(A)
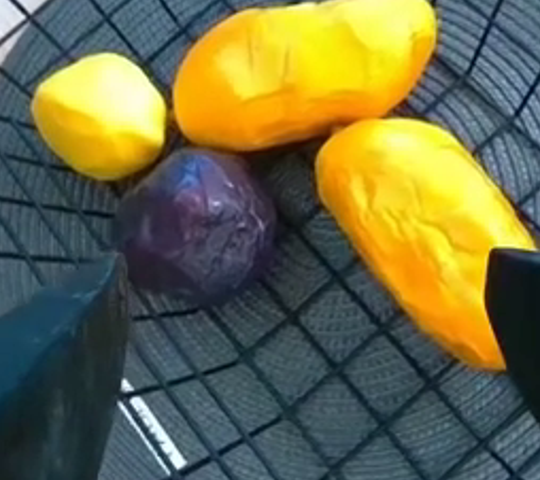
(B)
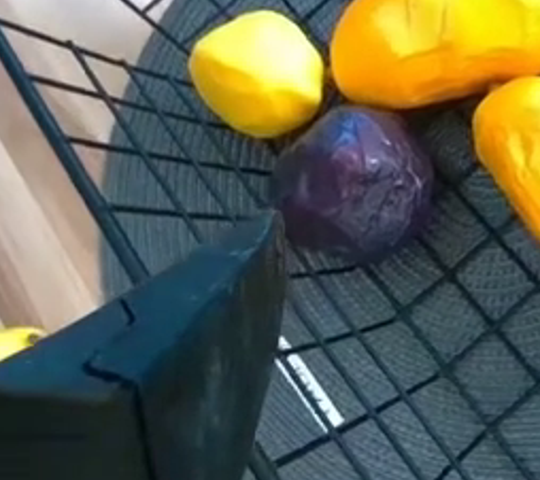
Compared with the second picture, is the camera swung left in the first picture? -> no
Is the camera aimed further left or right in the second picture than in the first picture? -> left
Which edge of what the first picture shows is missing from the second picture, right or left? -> right
